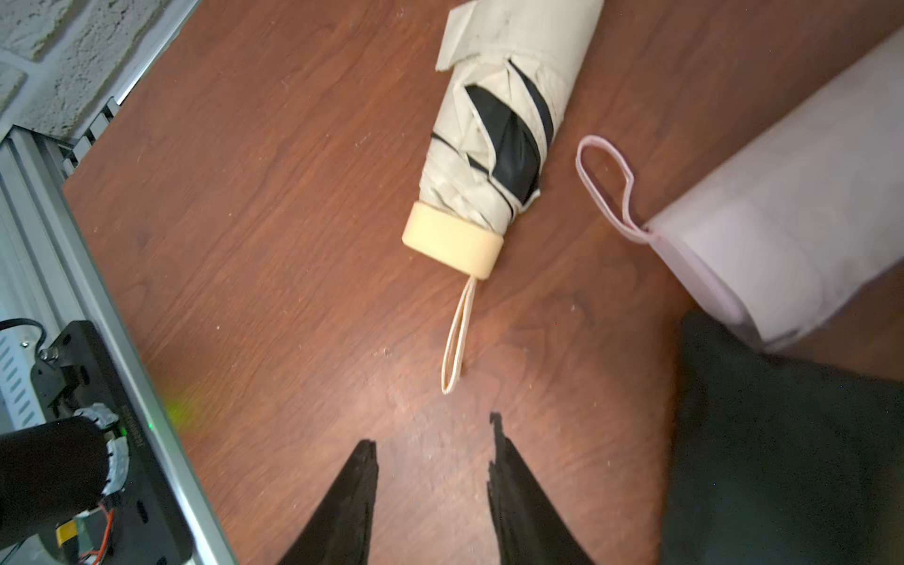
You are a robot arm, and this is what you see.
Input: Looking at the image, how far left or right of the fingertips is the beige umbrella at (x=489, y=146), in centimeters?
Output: 2.0 cm to the right
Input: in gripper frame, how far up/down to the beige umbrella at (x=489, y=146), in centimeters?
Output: 7.4 cm up
